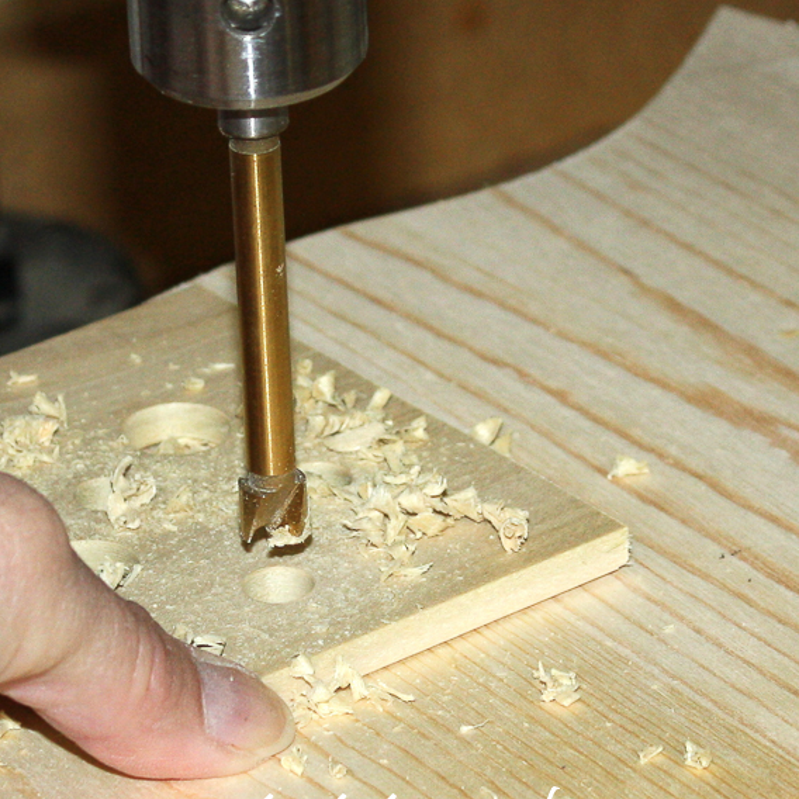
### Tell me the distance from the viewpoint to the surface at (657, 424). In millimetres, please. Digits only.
520

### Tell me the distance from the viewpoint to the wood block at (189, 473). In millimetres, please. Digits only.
508

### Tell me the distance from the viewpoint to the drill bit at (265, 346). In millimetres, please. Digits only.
453

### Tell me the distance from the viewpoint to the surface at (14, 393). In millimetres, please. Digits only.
533

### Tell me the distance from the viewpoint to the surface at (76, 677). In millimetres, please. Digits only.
419

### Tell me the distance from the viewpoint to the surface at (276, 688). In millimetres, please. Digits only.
457

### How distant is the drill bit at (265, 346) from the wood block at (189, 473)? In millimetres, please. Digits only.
61

